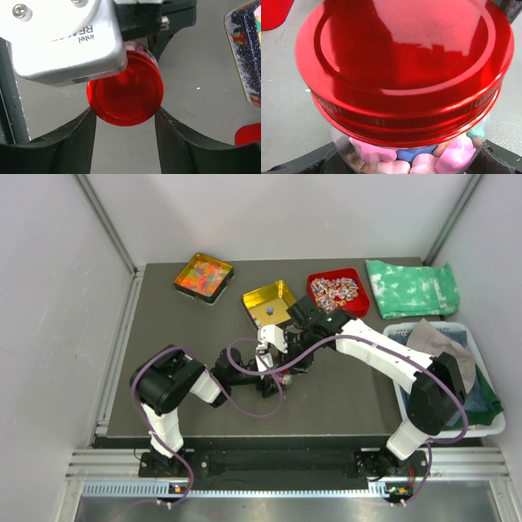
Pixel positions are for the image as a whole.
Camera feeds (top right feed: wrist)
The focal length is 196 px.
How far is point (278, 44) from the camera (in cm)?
24.7
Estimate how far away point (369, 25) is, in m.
0.060
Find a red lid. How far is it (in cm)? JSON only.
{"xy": [403, 51], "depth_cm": 5.6}
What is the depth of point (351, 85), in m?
0.051
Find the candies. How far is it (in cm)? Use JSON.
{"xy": [413, 166], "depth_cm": 8.0}
